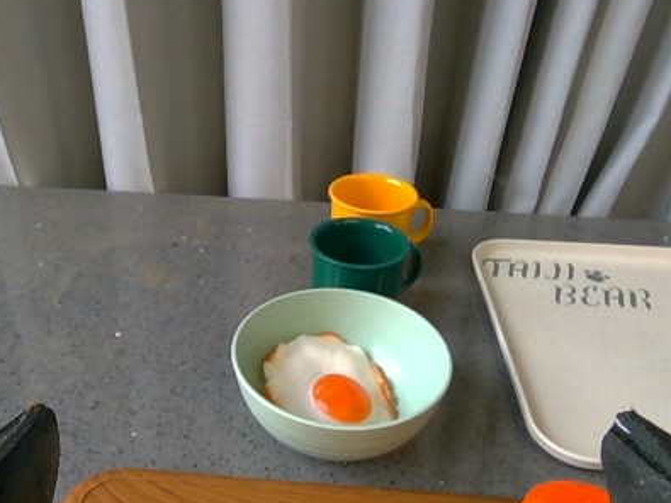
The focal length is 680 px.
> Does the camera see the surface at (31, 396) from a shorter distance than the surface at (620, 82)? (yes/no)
Yes
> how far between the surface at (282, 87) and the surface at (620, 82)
29.9 centimetres
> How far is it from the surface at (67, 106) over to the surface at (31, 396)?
36.7 centimetres
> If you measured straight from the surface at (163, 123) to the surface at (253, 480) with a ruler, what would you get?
41.5 centimetres
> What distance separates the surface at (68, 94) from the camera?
67.3 centimetres
